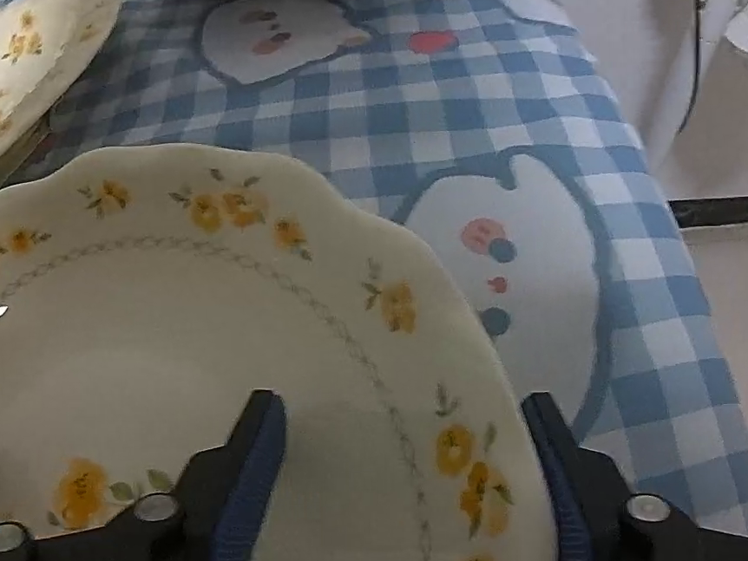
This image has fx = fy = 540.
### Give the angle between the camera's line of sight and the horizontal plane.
58°

